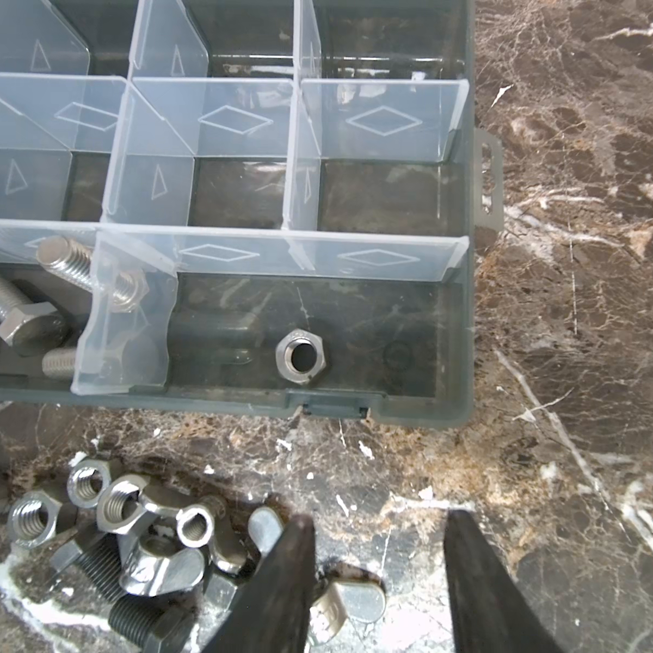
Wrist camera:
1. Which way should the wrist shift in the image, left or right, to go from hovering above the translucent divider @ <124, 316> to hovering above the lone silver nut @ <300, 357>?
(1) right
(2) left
1
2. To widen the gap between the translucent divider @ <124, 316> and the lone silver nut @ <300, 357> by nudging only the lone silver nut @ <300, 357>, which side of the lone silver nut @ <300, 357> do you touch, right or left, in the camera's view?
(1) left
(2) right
1
